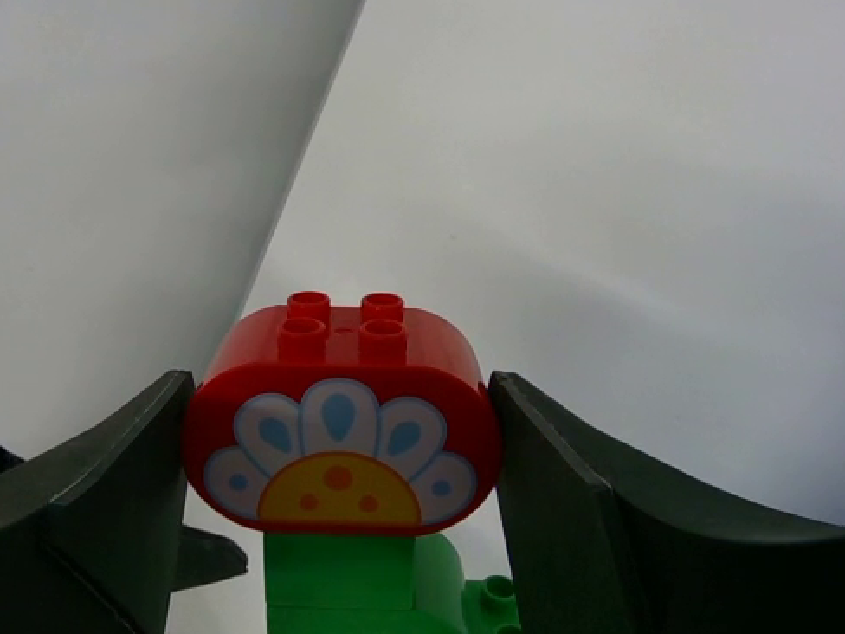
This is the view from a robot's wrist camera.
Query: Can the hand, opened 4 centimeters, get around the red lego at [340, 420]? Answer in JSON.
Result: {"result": false}
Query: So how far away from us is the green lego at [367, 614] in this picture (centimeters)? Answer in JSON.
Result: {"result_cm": 14}
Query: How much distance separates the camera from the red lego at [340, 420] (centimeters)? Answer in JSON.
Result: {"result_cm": 13}
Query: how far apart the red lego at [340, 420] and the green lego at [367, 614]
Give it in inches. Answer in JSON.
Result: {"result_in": 2}
